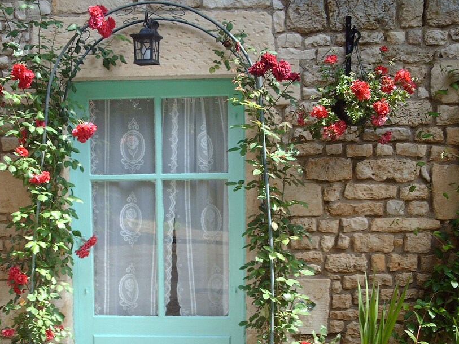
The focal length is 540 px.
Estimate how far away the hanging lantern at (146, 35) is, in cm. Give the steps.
Endpoints: (145, 11), (151, 65)
Actual size: about 32.5 cm
Size in the image = sqrt((151 - 145)^2 + (65 - 11)^2) = 54 px
Distance = focal length * actual size / size in the image = 540 * 32.5 / 54 = 325.0 cm
